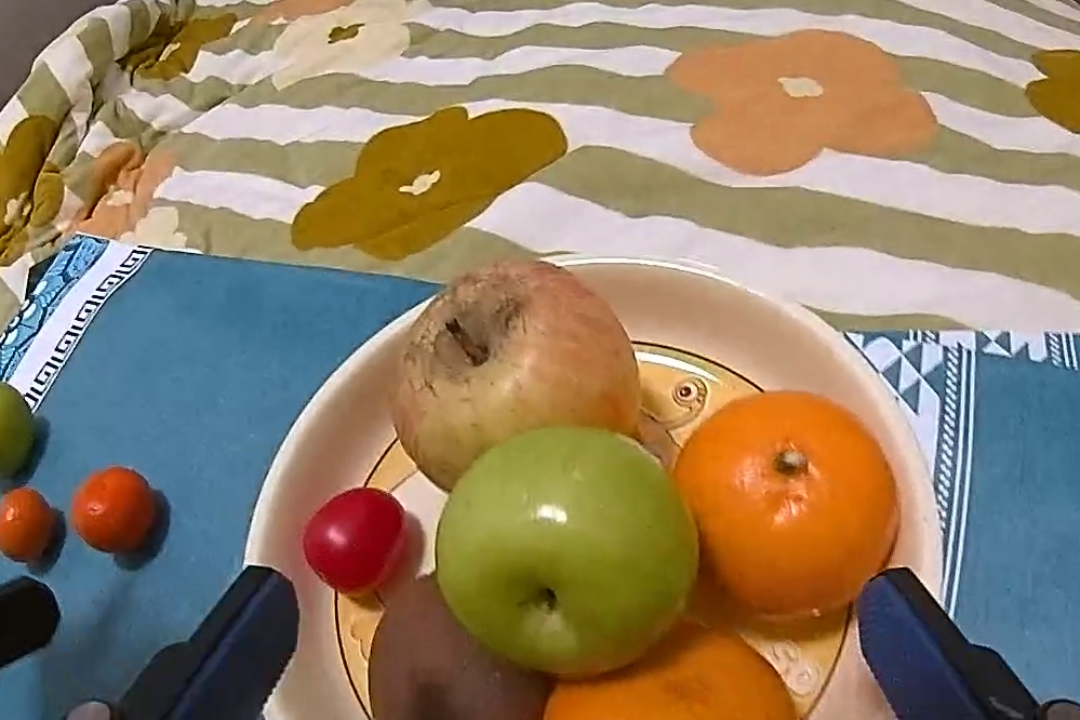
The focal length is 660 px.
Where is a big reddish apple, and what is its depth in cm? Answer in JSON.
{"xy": [516, 369], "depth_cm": 16.3}
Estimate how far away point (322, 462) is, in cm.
21.0
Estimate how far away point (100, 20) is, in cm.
80.7
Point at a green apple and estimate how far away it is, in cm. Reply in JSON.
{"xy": [570, 552], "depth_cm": 11.8}
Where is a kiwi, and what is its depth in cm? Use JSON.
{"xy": [456, 693], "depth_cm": 14.3}
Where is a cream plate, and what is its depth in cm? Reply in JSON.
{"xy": [802, 325], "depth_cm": 19.5}
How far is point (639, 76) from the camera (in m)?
0.67
